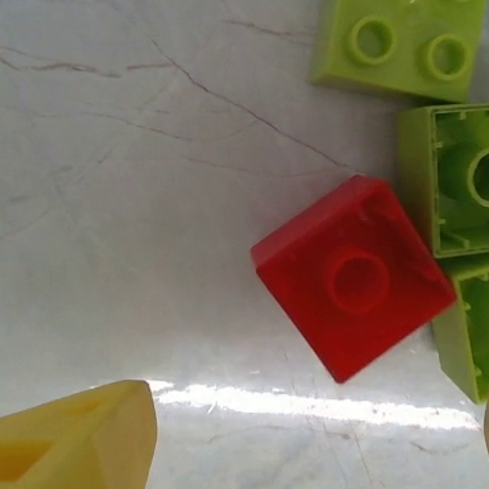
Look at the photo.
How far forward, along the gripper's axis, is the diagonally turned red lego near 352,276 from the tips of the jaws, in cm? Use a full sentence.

The diagonally turned red lego near 352,276 lies ahead of the gripper tips, along the gripper axis, by 2.4 cm.

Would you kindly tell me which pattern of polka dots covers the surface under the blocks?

The surface has no polka dots; it is marked with thin, irregular brownish lines.

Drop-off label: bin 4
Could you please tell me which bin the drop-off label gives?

The drop-off label gives bin 4.

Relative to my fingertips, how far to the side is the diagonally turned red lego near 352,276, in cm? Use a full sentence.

Measured sideways from the fingers, the position of the diagonally turned red lego near 352,276 is 0.7 cm to the right.

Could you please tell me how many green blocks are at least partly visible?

Three green blocks.

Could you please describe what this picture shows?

It shows a red toy building block beside some green ones on a pale grey, veined surface, with part of a yellow gripper at the edge.

